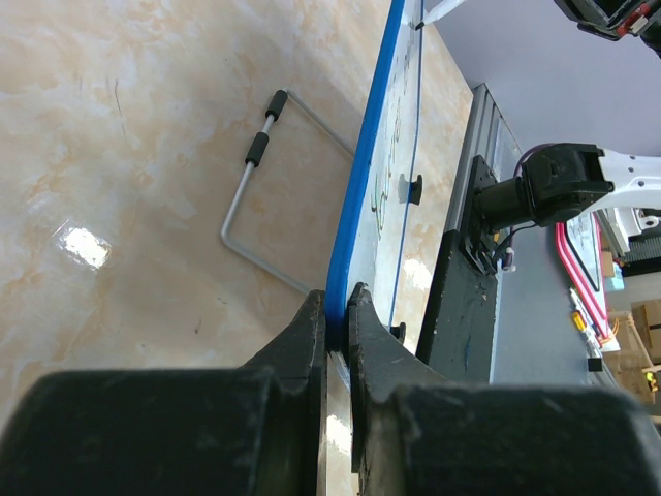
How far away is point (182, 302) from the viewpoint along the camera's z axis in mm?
223

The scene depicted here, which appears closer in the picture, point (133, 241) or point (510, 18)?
point (133, 241)

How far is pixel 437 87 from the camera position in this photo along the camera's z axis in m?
0.58

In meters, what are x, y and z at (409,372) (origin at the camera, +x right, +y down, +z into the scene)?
(0.014, 0.023, 0.074)

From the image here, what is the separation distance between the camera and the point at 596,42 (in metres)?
0.64

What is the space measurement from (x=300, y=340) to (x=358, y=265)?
0.05m

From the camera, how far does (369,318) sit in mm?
108

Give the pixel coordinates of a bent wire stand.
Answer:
(256, 149)

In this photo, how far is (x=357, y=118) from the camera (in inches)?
15.84

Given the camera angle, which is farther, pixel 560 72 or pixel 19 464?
pixel 560 72

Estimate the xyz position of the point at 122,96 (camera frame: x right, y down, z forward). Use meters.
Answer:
(-0.120, -0.086, 0.225)

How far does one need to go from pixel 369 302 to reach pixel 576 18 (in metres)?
0.29

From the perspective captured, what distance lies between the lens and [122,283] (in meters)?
0.20

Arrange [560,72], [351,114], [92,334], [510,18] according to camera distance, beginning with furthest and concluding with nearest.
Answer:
1. [560,72]
2. [510,18]
3. [351,114]
4. [92,334]

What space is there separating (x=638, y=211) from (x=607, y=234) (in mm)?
115

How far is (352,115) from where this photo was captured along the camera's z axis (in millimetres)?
396

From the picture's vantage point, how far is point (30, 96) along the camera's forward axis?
0.19m

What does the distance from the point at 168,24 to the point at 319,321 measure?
25.0 centimetres
